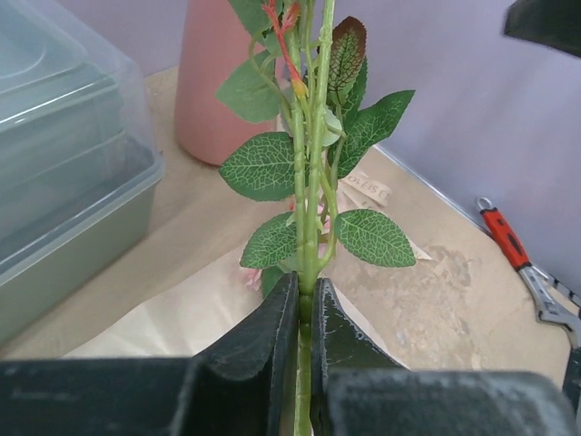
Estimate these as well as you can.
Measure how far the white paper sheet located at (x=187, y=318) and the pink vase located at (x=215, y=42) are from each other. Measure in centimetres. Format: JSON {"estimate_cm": 27}
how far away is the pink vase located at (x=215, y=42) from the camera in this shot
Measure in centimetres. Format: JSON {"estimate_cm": 38}
